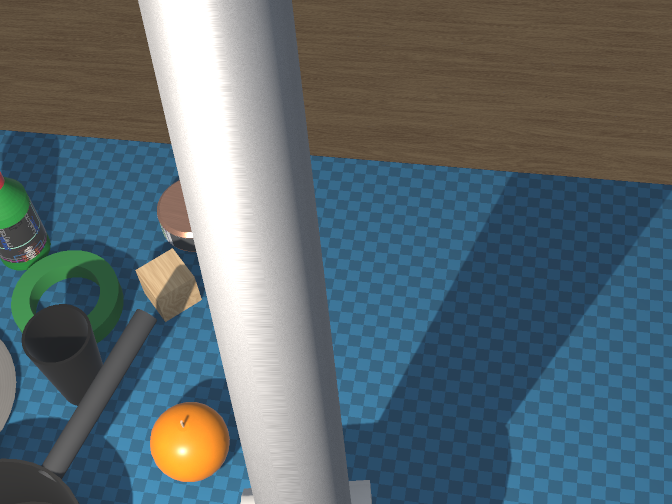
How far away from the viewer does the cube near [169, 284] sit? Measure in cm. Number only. 112.3
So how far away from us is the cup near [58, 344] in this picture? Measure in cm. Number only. 108.2
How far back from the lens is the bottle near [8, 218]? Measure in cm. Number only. 112.5
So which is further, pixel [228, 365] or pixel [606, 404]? pixel [606, 404]
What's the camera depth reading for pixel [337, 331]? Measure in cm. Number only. 113.1
